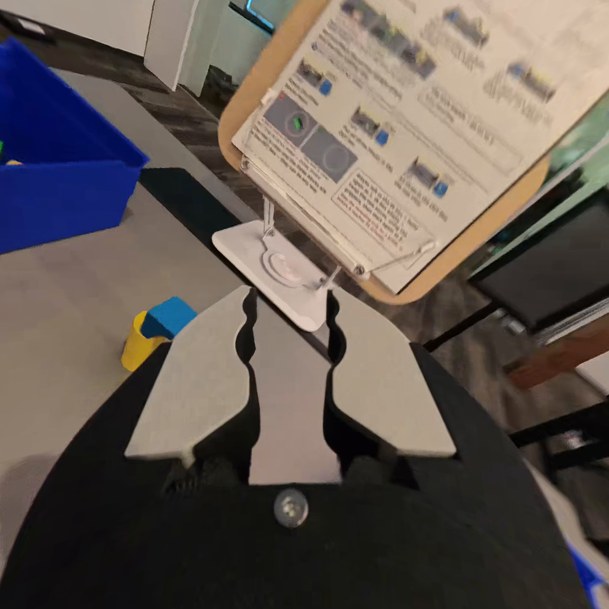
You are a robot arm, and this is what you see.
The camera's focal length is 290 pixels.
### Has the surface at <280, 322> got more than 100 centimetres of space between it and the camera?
No.

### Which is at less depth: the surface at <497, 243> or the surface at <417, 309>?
Pretty sure it's the surface at <417, 309>.

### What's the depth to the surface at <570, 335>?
Roughly 237.2 centimetres from the viewpoint.

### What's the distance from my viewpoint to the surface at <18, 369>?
About 22.0 centimetres.

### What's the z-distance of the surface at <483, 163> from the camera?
About 31.8 centimetres from the camera.

